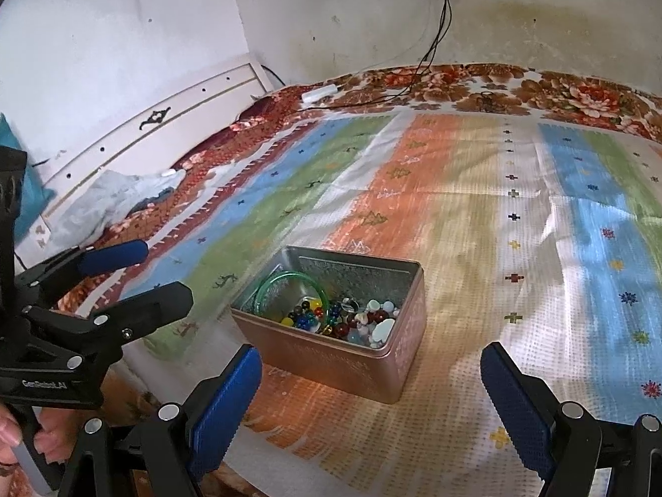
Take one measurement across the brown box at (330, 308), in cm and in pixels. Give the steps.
Physical span ≈ 11.1 cm
Edges: (308, 378), (349, 254)
Span in the image = √((349 - 308)² + (378 - 254)²) = 131 px
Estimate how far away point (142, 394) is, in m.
0.167
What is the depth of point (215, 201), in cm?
56.0
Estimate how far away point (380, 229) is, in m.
0.397
